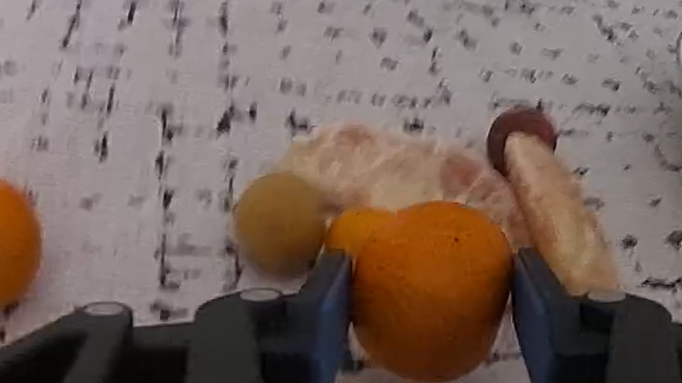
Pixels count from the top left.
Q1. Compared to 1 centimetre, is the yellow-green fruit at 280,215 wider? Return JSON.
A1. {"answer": true}

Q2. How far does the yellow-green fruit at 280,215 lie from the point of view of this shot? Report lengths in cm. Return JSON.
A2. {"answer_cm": 18.9}

